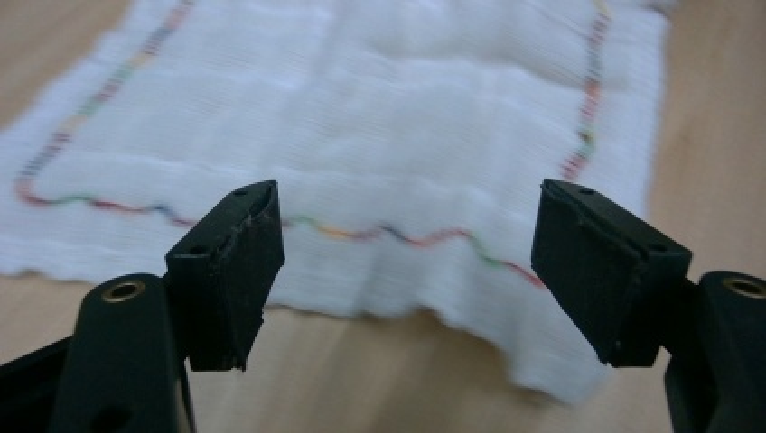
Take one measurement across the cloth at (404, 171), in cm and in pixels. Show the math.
Real span ≈ 27.2 cm
Edge pixels: (19, 118), (643, 204)
Span in the image = √((643 - 19)² + (204 - 118)²) = 630 px
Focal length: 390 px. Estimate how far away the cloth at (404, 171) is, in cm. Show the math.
Distance = focal length · real span / span in the image = 390 · 27.2 / 630 = 16.8 cm
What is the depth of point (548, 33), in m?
0.19
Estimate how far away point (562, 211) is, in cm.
9.3
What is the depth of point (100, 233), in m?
0.15
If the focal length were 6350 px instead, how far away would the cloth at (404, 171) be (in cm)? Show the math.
Distance = focal length · real span / span in the image = 6350 · 27.2 / 630 = 274.2 cm
